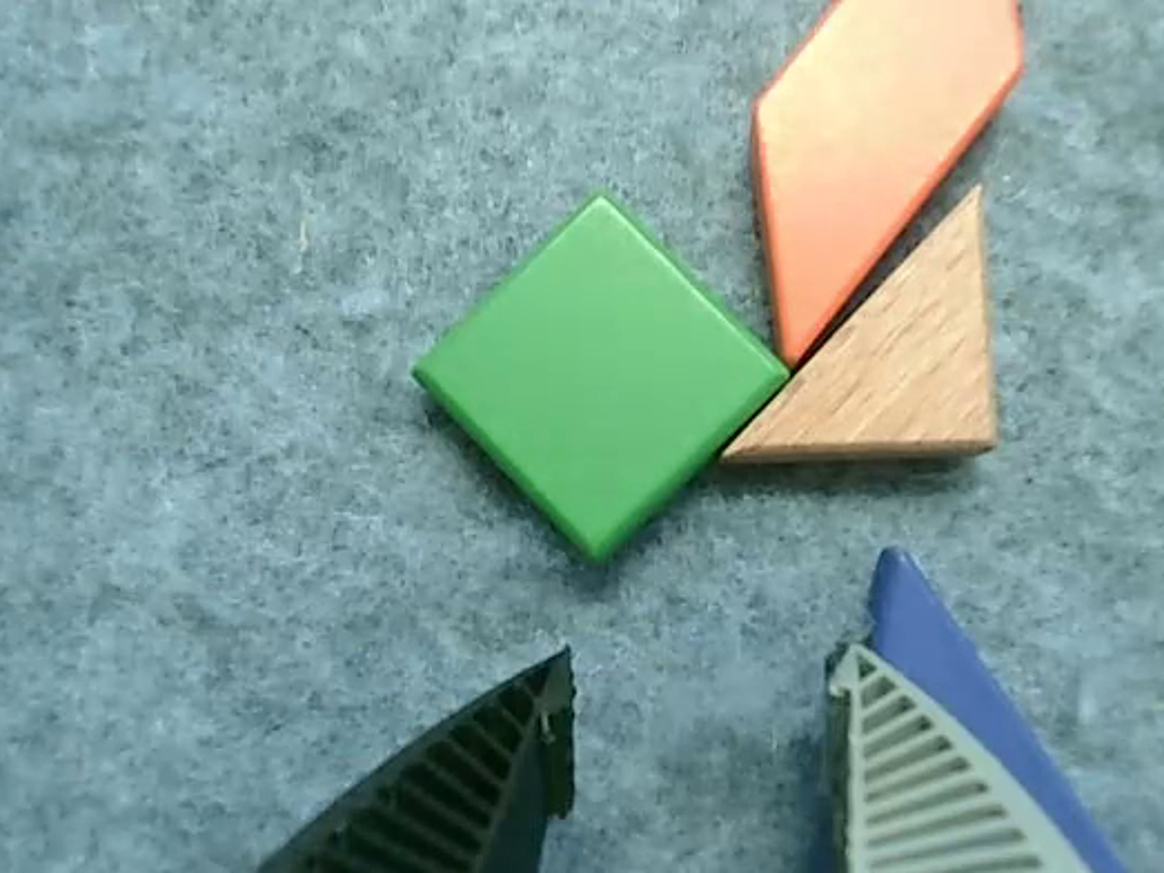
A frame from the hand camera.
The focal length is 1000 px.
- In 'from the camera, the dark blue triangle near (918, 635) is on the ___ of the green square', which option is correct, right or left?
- right
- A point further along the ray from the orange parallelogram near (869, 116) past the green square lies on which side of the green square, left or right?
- left
